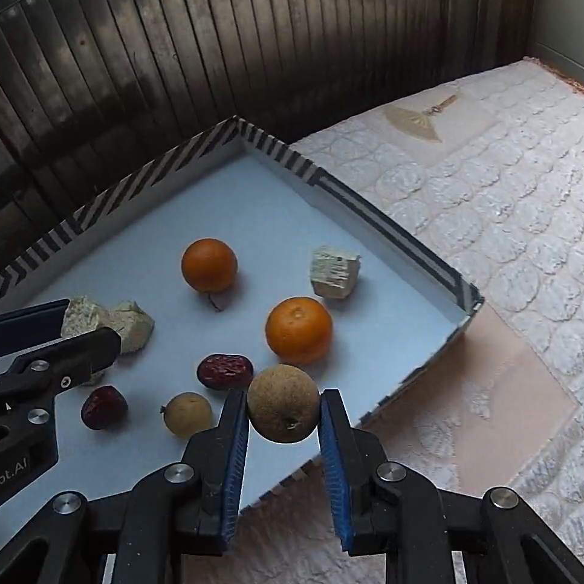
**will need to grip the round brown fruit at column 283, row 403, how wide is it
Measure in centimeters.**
Approximately 2.3 centimeters.

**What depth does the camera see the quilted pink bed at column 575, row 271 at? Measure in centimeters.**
19.8 centimeters or so.

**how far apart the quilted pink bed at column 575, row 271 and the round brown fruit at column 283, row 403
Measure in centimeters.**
approx 23.2 centimeters

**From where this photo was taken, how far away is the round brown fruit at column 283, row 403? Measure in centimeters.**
Looks like 11.1 centimeters.

